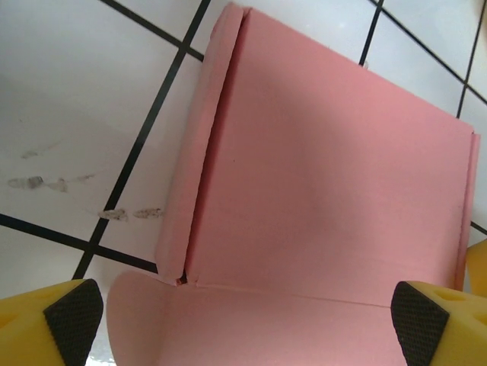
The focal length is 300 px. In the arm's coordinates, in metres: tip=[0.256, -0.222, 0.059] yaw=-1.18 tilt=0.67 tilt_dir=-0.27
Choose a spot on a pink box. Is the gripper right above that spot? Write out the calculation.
Pink box: pixel (322, 191)
Going straight down, the gripper lands at: (221, 278)
Gap right in the image ≈ 0.046 m
Gap up in the image ≈ 0.033 m
Image right, in the arm's axes = (cos(yaw), sin(yaw)) = (cos(-1.18), sin(-1.18)) = (0.381, -0.925)
Image up, in the arm's axes = (-sin(yaw), cos(yaw)) = (0.925, 0.381)
Move = gap right × image right + gap up × image up = 0.046 × (0.381, -0.925) + 0.033 × (0.925, 0.381) = (0.048, -0.030) m
Goal = tip + move = (0.256, -0.222) + (0.048, -0.030) = (0.304, -0.252) m
Length of the move = √(0.048² + (-0.030)²) = 0.057 m
Lined up (within 0.02 m)? 0.057 ≥ 0.02, so no
